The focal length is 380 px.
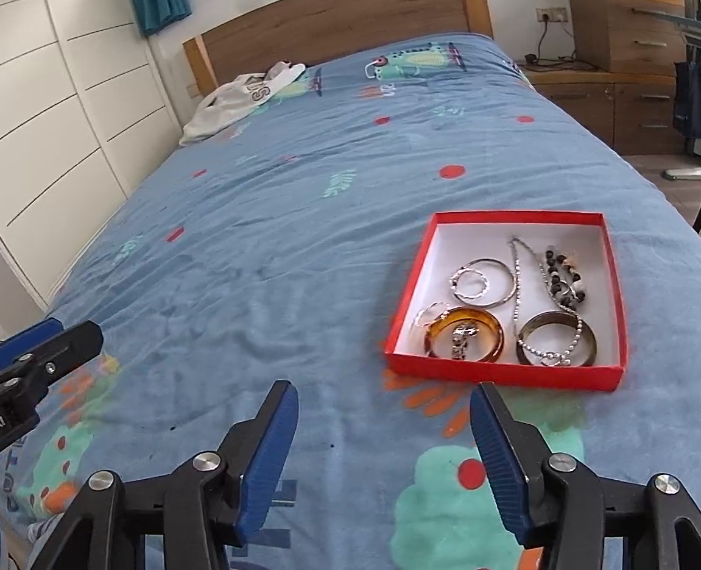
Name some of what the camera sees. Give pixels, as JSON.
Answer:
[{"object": "brown bangle", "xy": [556, 344]}, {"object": "silver chain", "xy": [517, 279]}, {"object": "amber bangle", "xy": [464, 335]}, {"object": "dark bead bracelet", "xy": [563, 273]}]

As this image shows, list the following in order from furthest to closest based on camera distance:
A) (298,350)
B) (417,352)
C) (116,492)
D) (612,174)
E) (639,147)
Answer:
(639,147) → (612,174) → (298,350) → (417,352) → (116,492)

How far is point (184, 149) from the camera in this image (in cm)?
142.7

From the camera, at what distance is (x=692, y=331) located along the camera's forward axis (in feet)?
0.79

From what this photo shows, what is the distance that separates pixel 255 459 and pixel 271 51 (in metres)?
2.02

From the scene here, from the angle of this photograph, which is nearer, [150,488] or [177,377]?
[150,488]

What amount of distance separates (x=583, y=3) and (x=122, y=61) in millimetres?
2324

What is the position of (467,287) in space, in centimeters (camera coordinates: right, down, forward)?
(12.3, 0.2, 38.3)

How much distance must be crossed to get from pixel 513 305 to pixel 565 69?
1570 millimetres

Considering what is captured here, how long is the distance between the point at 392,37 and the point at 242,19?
0.79 metres

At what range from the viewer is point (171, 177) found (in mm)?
1115

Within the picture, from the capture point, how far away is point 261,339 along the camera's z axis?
411 mm

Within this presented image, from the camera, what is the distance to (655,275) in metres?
0.30

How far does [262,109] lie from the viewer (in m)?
1.39

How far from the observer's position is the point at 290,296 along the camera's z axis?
45.3 cm

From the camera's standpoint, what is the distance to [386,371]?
0.34m

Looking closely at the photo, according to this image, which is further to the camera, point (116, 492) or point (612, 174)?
point (612, 174)

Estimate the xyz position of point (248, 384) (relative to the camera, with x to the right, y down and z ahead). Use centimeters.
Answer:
(-10.7, 10.2, 37.2)
